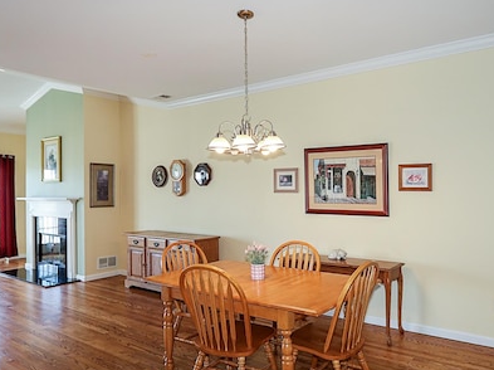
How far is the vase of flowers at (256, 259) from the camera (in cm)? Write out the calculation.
Opposite edges: (257, 243), (253, 280)
Actual span ≈ 26.8 cm
Span in the image = √((257 - 253)² + (280 - 243)²) = 37 px
Focal length ≈ 420 px
Depth = focal length · actual span / span in the image = 420 · 26.8 / 37 = 304.2 cm
